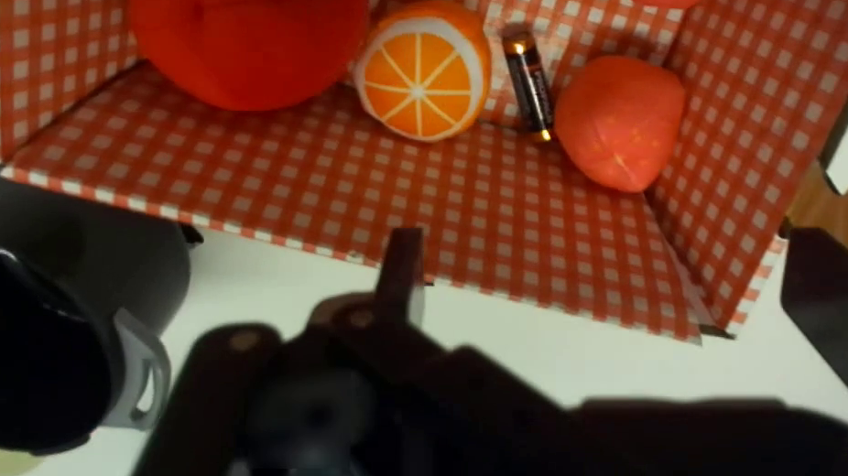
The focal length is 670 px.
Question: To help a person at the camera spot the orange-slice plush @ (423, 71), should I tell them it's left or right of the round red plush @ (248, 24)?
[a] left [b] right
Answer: [b] right

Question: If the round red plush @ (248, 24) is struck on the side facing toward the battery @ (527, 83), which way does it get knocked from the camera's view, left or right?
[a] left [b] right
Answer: [a] left

